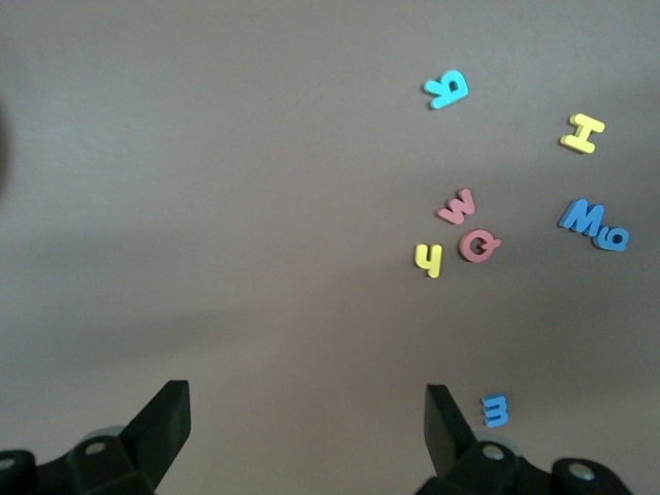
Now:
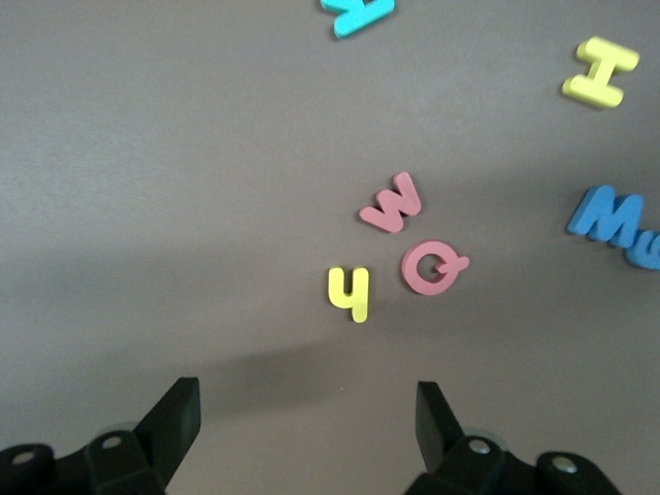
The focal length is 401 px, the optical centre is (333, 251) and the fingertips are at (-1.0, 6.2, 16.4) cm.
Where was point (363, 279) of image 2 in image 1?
[438, 252]
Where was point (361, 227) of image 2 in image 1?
[438, 220]
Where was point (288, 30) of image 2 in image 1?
[403, 104]
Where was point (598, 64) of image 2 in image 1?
[581, 128]
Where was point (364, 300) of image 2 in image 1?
[437, 264]
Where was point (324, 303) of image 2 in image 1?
[412, 265]
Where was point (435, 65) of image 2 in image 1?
[488, 126]
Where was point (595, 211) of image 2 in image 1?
[576, 214]
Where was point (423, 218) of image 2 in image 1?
[475, 215]
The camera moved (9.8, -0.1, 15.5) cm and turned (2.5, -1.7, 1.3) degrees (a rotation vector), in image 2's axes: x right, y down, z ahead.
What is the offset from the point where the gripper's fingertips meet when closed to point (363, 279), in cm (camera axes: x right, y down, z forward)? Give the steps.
Same point in image 1: (438, 252)
Lens distortion: small
Without the rotation = (438, 252) rotated by (-2.5, 1.7, -1.3) degrees = (451, 267)
Shift in x = 451 - 363 = 88 px
Pixels from centre = 451 - 333 = 118 px
Depth = (focal length * move right - pixels from centre * move ahead) / shift = (401 * 9.8 - 118 * 15.5) / 88 = (3929.8 - 1829) / 88 = 2100.8 / 88 = 23.9 cm
Right of the camera = (x - centre x) * depth / focal length = (363 - 333) * 23.9 / 401 = 1.8 cm
Down from the camera = (y - centre y) * depth / focal length = (279 - 251) * 23.9 / 401 = 1.7 cm
From the fingertips = (right, down, depth) - fingertips = (1.8, 1.7, 23.9) - (-1.0, 6.2, 16.4) = (2.8, -4.5, 7.5) cm
Between the fingers? no
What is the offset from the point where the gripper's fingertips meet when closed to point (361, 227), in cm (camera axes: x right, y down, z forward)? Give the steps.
Same point in image 1: (438, 220)
Lens distortion: small
Without the rotation = (438, 220) rotated by (-2.5, 1.7, -1.3) degrees = (450, 235)
Shift in x = 450 - 361 = 89 px
Pixels from centre = 450 - 333 = 117 px
Depth = (focal length * move right - pixels from centre * move ahead) / shift = (401 * 9.8 - 117 * 15.5) / 89 = (3929.8 - 1813.5) / 89 = 2116.3 / 89 = 23.8 cm
Right of the camera = (x - centre x) * depth / focal length = (361 - 333) * 23.8 / 401 = 1.7 cm
Down from the camera = (y - centre y) * depth / focal length = (227 - 251) * 23.8 / 401 = -1.4 cm
From the fingertips = (right, down, depth) - fingertips = (1.7, -1.4, 23.8) - (-1.0, 6.2, 16.4) = (2.7, -7.6, 7.4) cm
Between the fingers? no
